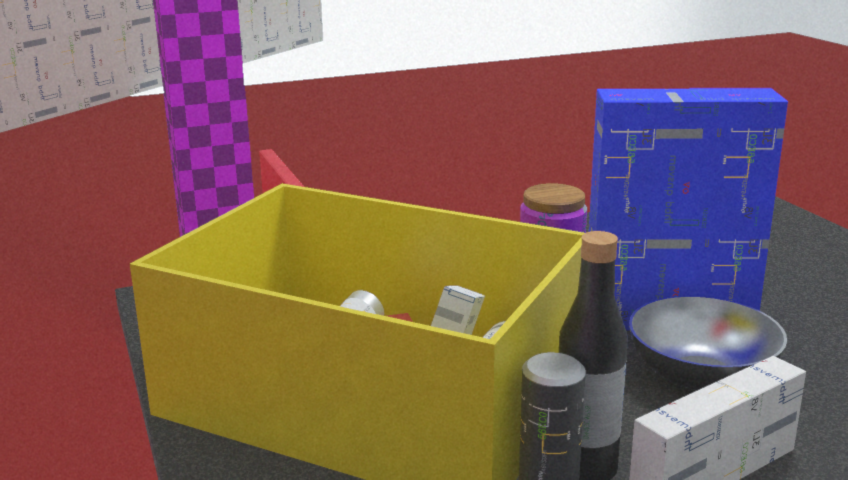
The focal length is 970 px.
Question: For the point at (207, 186) and the bowl at pixel (703, 338), how much farther from the camera is the first? Reply in plain English.
Answer: About 47.0 in.

Question: Give me the range from the camera to the point at (800, 337). Reply in plain English.
Answer: Roughly 44.7 in from the viewpoint.

Question: Measured from the camera, is the box at pixel (687, 190) farther than the bottle at pixel (598, 355)? (Y/N)
Answer: Y.

Question: At what distance from the camera does the point at (493, 469) appear? Reply in plain English.
Answer: Estimated at 32.4 in.

Question: Out of the point at (564, 219) and the point at (585, 128), which is closer in? Reply in plain English.
Answer: The point at (564, 219) is the nearer one.

Question: Distance of the point at (82, 428) from the lens? Reply in plain English.
Answer: It's 89.0 in away.

Question: quick q: the point at (573, 178) under 300 in from the cam? (Y/N)
Answer: Y.

